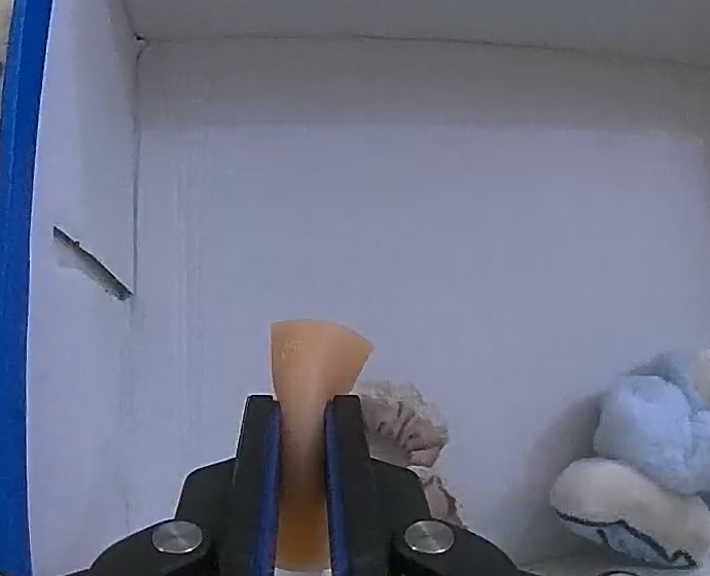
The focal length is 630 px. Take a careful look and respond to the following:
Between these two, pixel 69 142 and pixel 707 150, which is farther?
pixel 707 150

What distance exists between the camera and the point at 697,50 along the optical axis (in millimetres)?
260

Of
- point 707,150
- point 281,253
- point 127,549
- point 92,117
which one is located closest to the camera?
point 127,549

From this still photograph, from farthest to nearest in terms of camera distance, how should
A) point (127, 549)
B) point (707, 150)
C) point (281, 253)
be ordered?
point (707, 150) > point (281, 253) > point (127, 549)

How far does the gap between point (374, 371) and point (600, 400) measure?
0.093 meters

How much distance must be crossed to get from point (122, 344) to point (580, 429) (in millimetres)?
174

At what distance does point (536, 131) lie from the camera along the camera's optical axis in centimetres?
25.5

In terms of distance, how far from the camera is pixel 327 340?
12.3 centimetres

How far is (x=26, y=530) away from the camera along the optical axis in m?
0.102

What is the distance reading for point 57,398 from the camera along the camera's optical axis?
0.419ft

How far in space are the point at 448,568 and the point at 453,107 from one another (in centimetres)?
21.0

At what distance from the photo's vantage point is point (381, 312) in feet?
0.764

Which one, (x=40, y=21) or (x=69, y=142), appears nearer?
(x=40, y=21)

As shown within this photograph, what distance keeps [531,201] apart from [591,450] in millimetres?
102

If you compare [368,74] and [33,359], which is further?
[368,74]

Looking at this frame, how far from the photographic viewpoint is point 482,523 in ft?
0.725

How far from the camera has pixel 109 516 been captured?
171mm

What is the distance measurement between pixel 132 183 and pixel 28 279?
0.123 meters

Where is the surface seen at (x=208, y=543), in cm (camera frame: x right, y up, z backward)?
(-1.9, -3.4, -7.8)

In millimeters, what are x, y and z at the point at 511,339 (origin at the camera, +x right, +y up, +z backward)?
(60, -20, -237)

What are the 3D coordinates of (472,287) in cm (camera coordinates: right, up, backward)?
(4.5, 0.0, -23.9)

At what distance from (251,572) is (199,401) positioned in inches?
5.80

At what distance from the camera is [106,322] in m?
0.183
